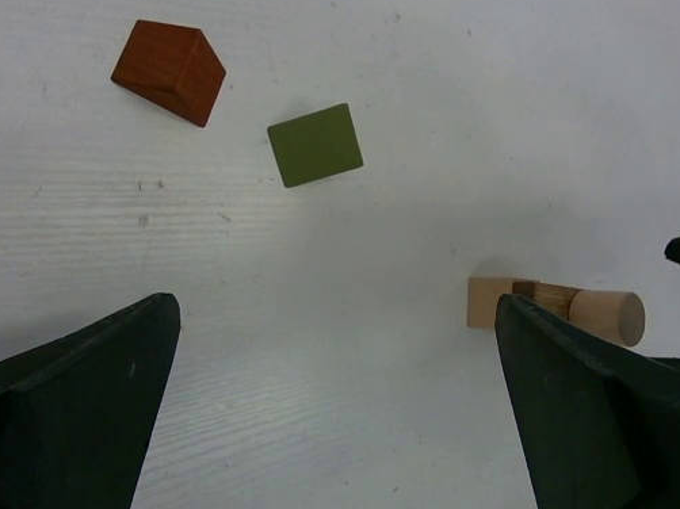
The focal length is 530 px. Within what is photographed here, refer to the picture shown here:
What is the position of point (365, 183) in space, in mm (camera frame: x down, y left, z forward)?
(-37, -13, 271)

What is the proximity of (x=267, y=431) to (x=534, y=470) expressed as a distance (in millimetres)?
141

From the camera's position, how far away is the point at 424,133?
29.6 centimetres

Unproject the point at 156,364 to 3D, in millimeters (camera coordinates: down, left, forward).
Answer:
(28, 47, 138)

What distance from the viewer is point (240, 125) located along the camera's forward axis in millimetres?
233

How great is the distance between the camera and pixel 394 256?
0.280m

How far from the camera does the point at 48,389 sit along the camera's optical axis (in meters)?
0.090

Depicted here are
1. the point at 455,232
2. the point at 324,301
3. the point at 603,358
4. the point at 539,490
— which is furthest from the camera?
the point at 455,232

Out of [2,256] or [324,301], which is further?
[324,301]

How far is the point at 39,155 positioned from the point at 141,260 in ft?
0.168

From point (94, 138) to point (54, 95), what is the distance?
0.019 meters

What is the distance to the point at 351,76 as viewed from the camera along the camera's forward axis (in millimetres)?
269

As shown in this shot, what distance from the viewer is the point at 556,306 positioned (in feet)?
0.956

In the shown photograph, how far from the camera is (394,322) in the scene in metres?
0.278

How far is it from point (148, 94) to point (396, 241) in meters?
0.140

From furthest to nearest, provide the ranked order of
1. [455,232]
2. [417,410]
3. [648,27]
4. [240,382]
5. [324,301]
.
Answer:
[648,27], [455,232], [417,410], [324,301], [240,382]

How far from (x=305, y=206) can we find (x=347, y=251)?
0.032m

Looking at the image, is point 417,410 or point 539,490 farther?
point 417,410

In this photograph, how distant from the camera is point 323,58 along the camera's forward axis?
259 mm

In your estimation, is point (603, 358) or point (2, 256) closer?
point (603, 358)

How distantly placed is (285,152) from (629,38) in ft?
1.188

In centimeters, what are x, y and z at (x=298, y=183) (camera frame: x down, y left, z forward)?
(-3.3, 1.9, 24.4)

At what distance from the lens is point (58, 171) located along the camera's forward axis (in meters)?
0.193
